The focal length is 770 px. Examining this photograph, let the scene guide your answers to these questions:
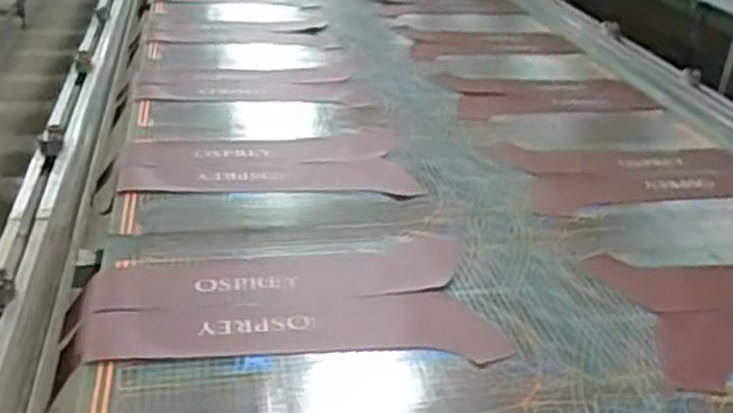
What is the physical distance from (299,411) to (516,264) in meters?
0.365

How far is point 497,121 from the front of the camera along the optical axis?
4.302 feet

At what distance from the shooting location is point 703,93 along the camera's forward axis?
1.424m

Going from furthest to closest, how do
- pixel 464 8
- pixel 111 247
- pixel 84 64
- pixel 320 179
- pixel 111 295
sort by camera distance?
pixel 464 8 > pixel 84 64 > pixel 320 179 > pixel 111 247 > pixel 111 295

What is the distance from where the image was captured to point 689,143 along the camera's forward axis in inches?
51.78

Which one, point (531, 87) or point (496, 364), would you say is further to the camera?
point (531, 87)

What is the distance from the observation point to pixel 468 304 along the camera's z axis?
90.2 centimetres

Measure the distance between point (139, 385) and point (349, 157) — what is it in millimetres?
538

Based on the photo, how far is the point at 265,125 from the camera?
4.300 ft

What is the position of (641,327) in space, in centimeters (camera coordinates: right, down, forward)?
(31.3, 13.7, 88.1)

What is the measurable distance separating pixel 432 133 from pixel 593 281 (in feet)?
1.272

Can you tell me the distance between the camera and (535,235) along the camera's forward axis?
103.1cm

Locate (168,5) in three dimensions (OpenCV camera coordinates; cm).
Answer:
(-55.2, -56.0, 216.0)

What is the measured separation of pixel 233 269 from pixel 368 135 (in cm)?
40.3

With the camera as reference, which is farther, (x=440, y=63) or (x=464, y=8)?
(x=464, y=8)

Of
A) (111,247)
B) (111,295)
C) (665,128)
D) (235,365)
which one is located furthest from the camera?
(665,128)

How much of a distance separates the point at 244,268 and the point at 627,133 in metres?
0.729

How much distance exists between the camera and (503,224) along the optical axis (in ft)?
3.434

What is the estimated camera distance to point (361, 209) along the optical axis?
1.083 m

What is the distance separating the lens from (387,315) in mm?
865

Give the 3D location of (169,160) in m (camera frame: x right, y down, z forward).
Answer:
(-0.307, -0.072, 1.210)

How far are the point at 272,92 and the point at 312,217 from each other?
0.520m

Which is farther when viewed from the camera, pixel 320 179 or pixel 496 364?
pixel 320 179
